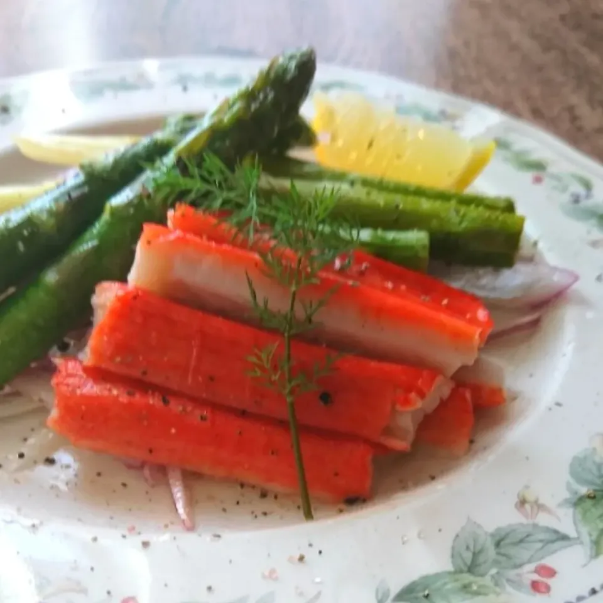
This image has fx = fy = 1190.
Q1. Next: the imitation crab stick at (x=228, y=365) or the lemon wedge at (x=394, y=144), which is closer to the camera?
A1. Closer: the imitation crab stick

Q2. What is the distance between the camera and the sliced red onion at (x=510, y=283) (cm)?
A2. Estimated at 28.8 cm.

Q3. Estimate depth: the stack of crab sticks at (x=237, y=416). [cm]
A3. Close to 25.4 cm.

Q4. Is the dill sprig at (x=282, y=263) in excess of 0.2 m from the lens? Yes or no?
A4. yes

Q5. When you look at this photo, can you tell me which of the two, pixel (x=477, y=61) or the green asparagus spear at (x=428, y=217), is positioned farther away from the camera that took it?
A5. I'd go with pixel (x=477, y=61).

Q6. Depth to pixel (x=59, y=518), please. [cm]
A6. About 24.3 cm.

